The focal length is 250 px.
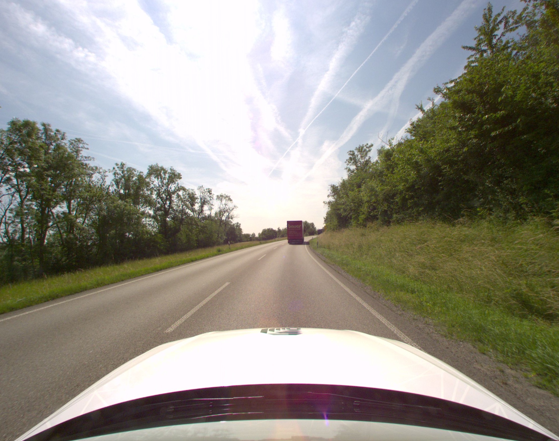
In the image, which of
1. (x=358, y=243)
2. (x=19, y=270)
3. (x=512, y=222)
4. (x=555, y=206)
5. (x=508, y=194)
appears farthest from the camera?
(x=19, y=270)

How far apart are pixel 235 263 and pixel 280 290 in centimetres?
744

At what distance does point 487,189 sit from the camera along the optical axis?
8842 millimetres

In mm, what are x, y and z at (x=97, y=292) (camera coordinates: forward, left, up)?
(7126, 5381, -2109)

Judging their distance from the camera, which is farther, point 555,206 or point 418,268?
point 418,268

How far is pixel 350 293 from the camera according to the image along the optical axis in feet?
20.5

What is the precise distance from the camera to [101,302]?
19.4 feet

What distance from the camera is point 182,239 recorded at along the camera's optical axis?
65.3m

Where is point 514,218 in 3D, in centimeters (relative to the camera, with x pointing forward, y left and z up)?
(751, -708, 5)

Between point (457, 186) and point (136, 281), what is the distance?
13357mm

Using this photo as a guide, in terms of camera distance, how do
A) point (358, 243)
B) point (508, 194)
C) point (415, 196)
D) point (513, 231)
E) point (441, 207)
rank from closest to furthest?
point (513, 231) < point (508, 194) < point (441, 207) < point (415, 196) < point (358, 243)

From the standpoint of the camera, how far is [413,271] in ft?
25.8

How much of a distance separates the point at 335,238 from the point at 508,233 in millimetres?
25080

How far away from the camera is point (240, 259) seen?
16362 mm

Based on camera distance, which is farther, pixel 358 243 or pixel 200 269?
pixel 358 243

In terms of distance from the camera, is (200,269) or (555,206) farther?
(200,269)

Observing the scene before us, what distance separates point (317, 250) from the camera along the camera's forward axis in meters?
24.0

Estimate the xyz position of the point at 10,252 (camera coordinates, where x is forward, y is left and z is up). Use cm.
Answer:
(2796, 3104, -368)

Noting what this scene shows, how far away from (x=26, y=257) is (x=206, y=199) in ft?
173

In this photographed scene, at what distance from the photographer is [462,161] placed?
9.86 metres

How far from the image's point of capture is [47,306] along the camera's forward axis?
5752 mm

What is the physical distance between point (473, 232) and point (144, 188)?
49.7 meters

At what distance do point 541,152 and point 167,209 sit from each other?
62494mm
